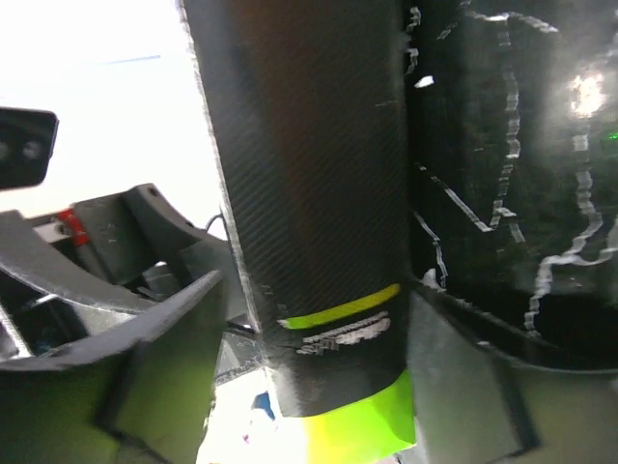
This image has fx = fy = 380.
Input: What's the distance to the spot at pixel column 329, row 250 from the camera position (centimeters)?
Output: ~10.8 centimeters
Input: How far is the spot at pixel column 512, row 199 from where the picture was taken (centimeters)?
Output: ~8.3 centimeters
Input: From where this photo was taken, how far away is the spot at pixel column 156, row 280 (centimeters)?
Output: ~23.8 centimeters
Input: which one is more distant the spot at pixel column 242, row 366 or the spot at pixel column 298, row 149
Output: the spot at pixel column 242, row 366
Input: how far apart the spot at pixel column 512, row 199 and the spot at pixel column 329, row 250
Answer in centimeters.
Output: ~4.8 centimeters
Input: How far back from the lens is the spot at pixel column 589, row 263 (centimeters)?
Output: ~7.0 centimeters
